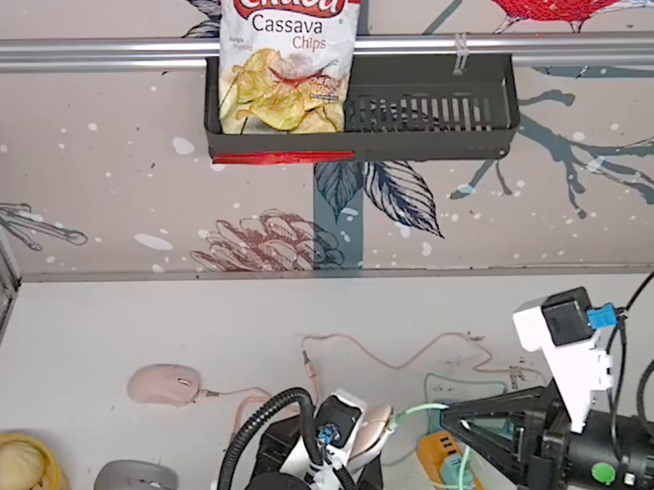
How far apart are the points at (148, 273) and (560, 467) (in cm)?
94.8
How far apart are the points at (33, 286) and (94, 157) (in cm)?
28.2
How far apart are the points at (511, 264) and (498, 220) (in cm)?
10.9
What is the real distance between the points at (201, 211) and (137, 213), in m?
0.11
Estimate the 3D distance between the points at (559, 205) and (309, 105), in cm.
52.9
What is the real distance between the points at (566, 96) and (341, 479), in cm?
76.1
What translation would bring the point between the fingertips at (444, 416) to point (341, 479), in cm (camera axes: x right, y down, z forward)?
-8.2, 4.9, -0.3
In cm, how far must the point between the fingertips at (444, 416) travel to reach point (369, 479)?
10.0
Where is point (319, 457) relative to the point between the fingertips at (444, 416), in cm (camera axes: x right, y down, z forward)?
-9.9, 3.1, -0.9
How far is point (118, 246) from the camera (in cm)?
123.8
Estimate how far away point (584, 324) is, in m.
0.47
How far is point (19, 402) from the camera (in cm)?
107.2
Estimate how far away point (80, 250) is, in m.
1.24
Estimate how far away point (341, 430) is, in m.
0.56
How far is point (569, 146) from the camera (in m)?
1.10
